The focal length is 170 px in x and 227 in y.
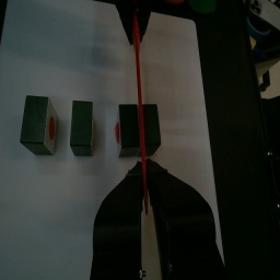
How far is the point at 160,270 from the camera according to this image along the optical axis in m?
0.17

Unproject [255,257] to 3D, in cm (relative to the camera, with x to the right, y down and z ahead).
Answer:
(13.5, 10.1, 19.5)

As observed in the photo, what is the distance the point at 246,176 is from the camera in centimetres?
21.5

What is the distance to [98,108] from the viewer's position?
19.4 centimetres

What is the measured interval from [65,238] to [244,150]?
228 millimetres

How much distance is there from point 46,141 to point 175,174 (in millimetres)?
136

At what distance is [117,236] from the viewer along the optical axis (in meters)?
0.07

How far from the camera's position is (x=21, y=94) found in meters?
0.18

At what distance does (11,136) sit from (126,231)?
16.4 centimetres

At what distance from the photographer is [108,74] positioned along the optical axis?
20.5 cm

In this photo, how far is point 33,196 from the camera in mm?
164

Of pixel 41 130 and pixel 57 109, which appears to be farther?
pixel 57 109

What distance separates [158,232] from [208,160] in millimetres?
125

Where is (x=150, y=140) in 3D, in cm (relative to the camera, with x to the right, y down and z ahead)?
(1.0, -0.2, 16.3)

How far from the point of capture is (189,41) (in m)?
0.24

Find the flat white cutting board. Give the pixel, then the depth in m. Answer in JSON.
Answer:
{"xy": [78, 55], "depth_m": 0.202}

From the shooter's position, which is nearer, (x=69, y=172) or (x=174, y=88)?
(x=69, y=172)

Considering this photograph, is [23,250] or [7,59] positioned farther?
[7,59]
